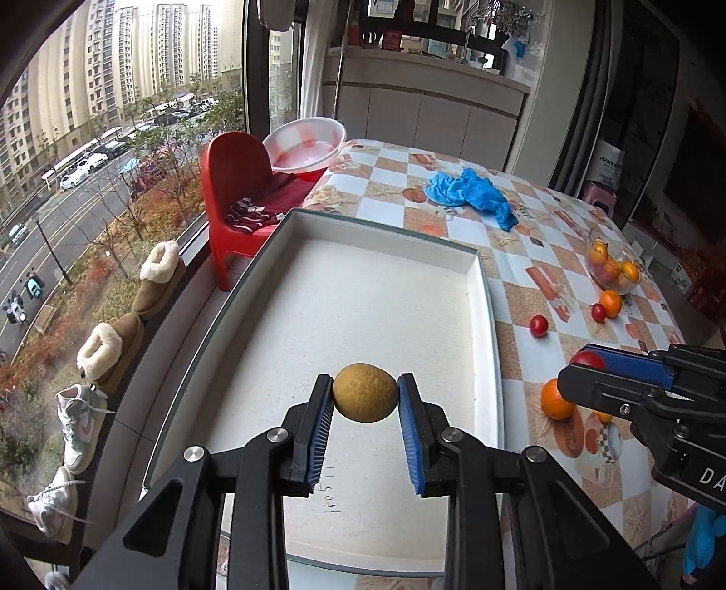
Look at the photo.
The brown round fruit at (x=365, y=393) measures one inch across.
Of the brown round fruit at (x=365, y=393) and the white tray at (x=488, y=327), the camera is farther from the white tray.
